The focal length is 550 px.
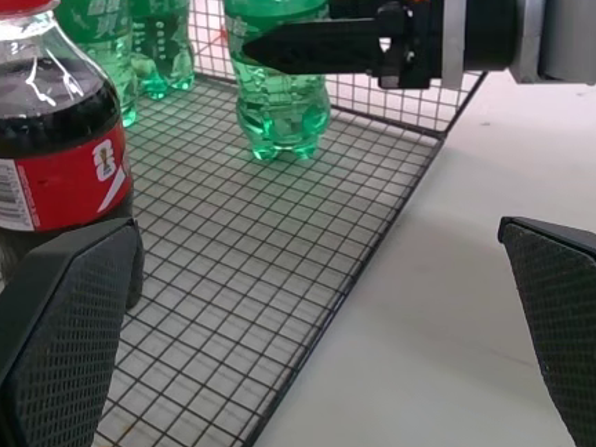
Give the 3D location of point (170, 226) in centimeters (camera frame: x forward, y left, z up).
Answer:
(30.5, 7.2, -0.2)

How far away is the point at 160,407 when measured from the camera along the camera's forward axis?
0.724 ft

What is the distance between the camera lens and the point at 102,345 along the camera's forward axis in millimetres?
84

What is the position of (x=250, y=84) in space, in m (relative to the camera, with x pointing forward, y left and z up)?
(0.317, 0.028, 0.082)

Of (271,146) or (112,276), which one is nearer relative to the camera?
(112,276)

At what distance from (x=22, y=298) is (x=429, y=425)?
0.625 ft

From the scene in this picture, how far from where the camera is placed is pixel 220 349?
0.244 meters

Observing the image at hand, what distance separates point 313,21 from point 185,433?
0.205 meters

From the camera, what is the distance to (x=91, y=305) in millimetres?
79

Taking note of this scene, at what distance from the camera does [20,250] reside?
20.6cm

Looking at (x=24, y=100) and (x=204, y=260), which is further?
(x=204, y=260)

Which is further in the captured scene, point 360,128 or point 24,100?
point 360,128

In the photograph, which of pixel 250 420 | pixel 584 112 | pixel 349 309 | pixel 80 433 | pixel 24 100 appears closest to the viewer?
pixel 80 433

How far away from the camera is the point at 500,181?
35.5 cm

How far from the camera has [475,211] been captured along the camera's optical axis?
327mm

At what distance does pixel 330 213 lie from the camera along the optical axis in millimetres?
321

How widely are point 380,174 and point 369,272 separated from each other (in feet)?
0.296

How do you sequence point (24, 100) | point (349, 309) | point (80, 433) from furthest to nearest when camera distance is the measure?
point (349, 309) → point (24, 100) → point (80, 433)

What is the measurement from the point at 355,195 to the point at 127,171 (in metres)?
0.157

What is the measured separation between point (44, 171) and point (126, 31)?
0.193 metres

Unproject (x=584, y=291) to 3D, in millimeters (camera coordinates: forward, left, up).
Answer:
(80, -40, -10)

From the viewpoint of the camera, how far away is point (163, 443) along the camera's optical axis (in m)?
0.209

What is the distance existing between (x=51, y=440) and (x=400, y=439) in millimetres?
176
